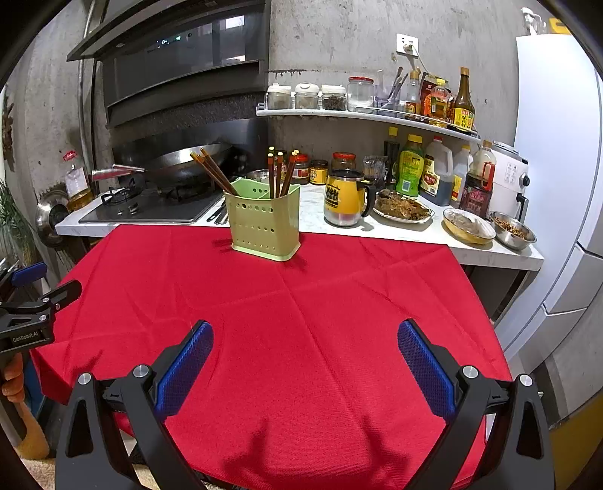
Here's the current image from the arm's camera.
Does the yellow mug measure less than 6 cm from side to side?
A) No B) Yes
Answer: A) No
Which is further into the scene, the yellow mug or the red cloth?
A) the yellow mug B) the red cloth
Answer: A) the yellow mug
Find the real distance, not the image one, between the red cloth @ (306, 395) and the chopstick @ (271, 172).
A) 13.9 cm B) 6.4 cm C) 66.8 cm D) 30.5 cm
Answer: D) 30.5 cm
From the camera, how far is the chopstick @ (271, 172)?
A) 20.8 cm B) 32.3 cm
Answer: B) 32.3 cm
